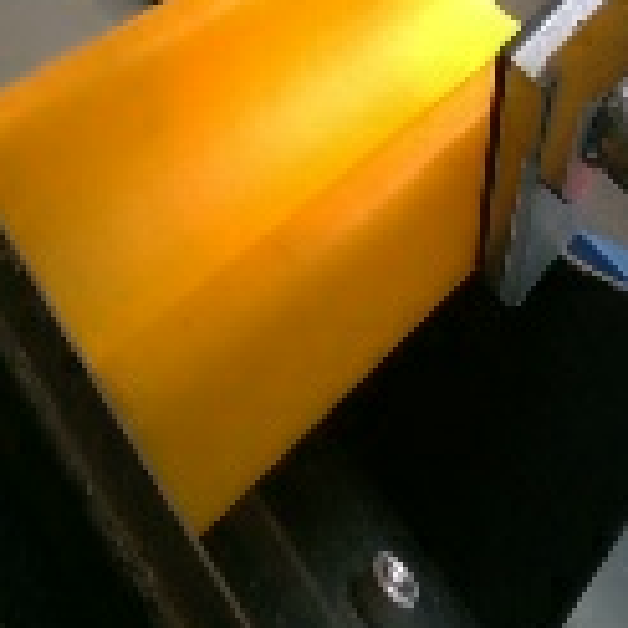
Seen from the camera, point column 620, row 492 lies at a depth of 13.9 cm.
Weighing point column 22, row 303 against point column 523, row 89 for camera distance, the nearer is point column 22, row 303.
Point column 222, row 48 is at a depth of 11.7 cm.
